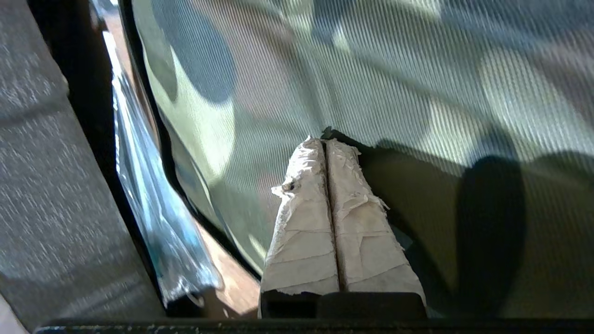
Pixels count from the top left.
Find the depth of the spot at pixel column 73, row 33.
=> 53.1 cm
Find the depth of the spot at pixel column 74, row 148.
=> 55.5 cm
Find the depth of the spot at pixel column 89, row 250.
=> 60.4 cm
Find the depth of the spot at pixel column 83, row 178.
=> 57.4 cm
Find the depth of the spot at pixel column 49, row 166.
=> 53.0 cm
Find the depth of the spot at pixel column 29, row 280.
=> 53.8 cm
